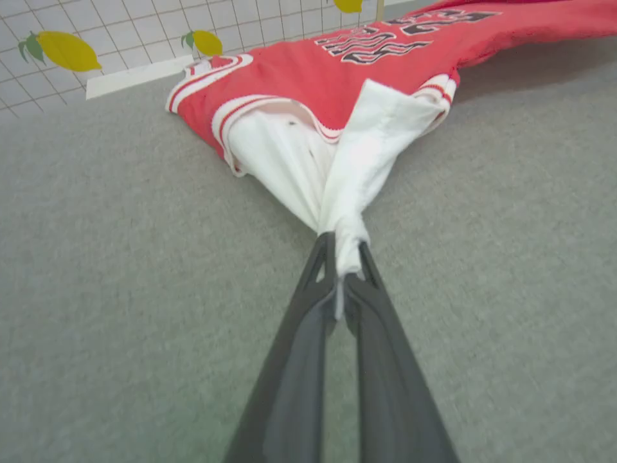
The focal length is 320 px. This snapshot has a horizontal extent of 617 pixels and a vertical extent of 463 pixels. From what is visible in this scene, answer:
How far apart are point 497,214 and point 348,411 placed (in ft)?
0.37

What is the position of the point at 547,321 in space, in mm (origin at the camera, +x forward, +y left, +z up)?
(119, -97, -36)

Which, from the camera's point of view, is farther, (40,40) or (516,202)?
(40,40)

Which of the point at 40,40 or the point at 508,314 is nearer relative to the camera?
the point at 508,314

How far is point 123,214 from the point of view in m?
0.17

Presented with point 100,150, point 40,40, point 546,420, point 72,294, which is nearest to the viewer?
point 546,420

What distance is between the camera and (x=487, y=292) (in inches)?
4.99

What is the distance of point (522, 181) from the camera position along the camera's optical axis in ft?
0.51

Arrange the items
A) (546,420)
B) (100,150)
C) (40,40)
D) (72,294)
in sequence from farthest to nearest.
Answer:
(40,40)
(100,150)
(72,294)
(546,420)

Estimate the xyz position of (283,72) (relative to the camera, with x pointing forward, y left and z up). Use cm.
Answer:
(22.0, 1.8, 11.4)

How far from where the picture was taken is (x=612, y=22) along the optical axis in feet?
0.59

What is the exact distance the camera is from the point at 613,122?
17.6cm

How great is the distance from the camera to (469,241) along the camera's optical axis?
0.457 ft

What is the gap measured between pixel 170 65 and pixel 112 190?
61.5 centimetres

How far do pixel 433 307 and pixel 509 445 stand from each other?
0.05 metres

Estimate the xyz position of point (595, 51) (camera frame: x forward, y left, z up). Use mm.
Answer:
(222, -231, 145)

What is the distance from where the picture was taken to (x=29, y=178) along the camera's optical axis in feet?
0.62

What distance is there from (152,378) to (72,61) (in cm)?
75.4

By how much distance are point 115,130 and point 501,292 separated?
9.60 inches

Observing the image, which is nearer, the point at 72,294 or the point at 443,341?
the point at 443,341

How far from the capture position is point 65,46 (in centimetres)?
59.6

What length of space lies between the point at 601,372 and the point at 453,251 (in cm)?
7.0

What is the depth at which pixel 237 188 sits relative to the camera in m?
0.17
